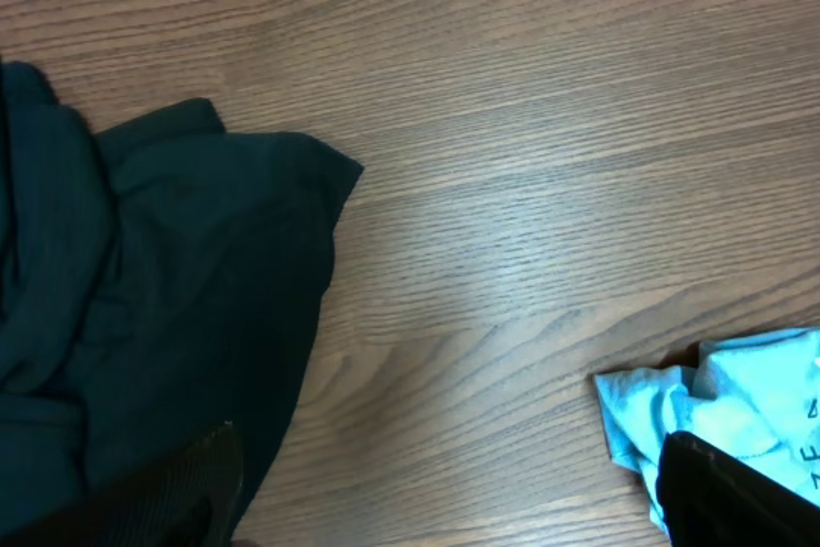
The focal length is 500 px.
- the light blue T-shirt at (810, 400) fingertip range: 304 millimeters
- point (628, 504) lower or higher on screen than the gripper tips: lower
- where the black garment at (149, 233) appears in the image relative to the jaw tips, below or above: above
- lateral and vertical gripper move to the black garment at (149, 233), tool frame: 174 millimeters to the left; 31 millimeters down
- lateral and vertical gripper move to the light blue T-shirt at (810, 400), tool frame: 221 millimeters to the right; 129 millimeters down
